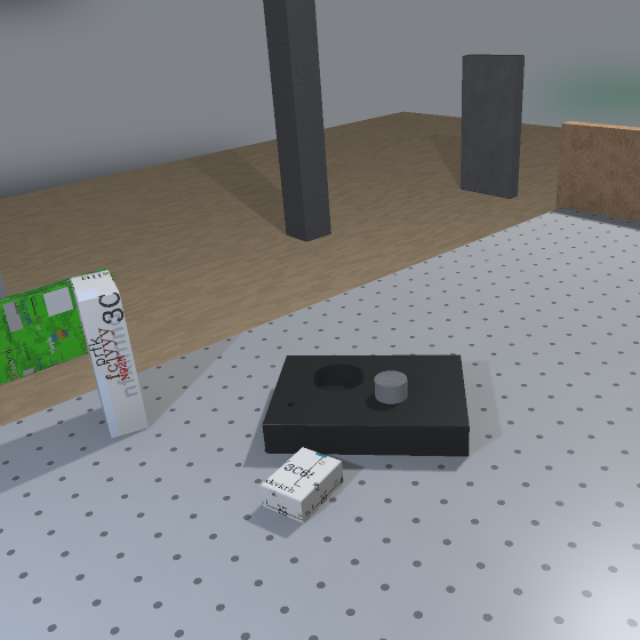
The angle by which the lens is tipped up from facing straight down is 65 deg.
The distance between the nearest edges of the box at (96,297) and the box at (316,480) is 15.4 centimeters.
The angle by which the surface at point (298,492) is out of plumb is 89 deg.
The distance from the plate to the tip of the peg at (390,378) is 1.6 centimeters.
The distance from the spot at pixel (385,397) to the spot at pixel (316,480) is 10.2 centimeters.
